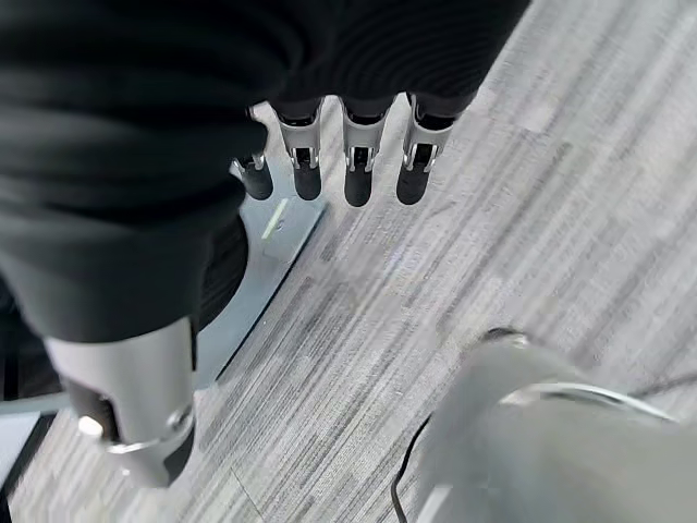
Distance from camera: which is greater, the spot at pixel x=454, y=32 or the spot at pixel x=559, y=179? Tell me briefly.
The more distant is the spot at pixel x=559, y=179.
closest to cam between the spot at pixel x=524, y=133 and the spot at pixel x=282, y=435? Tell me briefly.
The spot at pixel x=524, y=133, it seems.
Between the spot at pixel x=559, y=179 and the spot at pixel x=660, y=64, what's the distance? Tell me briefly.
Approximately 218 mm.
